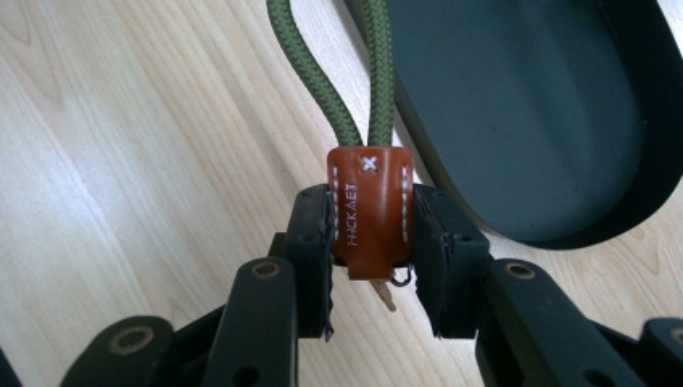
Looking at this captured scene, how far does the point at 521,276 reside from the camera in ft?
0.217

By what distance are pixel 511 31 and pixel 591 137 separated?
8.6cm

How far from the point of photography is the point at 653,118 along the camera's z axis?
0.718 ft

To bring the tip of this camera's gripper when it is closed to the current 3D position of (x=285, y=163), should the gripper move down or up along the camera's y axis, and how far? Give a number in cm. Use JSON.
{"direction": "up", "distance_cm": 2.5}

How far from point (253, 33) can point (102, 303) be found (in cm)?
19.1

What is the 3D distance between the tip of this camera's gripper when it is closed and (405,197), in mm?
25

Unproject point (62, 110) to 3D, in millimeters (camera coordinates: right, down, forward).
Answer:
(-171, -51, 213)

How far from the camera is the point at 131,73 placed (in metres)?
0.215

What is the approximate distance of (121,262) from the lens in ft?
0.700

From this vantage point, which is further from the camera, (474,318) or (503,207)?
(503,207)

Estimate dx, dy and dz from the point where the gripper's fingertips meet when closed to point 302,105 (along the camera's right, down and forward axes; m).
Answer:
(-0.033, -0.061, 0.106)

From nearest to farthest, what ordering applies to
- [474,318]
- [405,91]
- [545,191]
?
[474,318], [405,91], [545,191]

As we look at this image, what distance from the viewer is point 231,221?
216 millimetres

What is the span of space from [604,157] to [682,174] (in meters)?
0.038

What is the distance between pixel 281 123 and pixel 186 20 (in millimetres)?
87

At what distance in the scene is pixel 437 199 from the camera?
0.091 m

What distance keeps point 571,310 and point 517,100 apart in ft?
0.655

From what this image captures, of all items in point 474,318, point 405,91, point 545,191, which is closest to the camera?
point 474,318

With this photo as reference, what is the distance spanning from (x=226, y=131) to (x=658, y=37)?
26.0 cm

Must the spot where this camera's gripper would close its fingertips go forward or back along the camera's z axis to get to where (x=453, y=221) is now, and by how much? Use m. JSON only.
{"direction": "back", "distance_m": 0.033}

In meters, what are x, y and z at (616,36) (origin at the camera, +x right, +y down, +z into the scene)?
(0.176, -0.100, 0.223)

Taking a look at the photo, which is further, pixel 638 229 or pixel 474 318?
pixel 638 229

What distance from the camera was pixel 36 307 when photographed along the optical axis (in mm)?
211

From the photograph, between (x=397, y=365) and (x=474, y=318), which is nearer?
(x=474, y=318)

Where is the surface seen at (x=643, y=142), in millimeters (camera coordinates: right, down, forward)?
(196, -33, 225)

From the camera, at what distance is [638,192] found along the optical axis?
0.220m

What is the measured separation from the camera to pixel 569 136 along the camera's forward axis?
0.225m
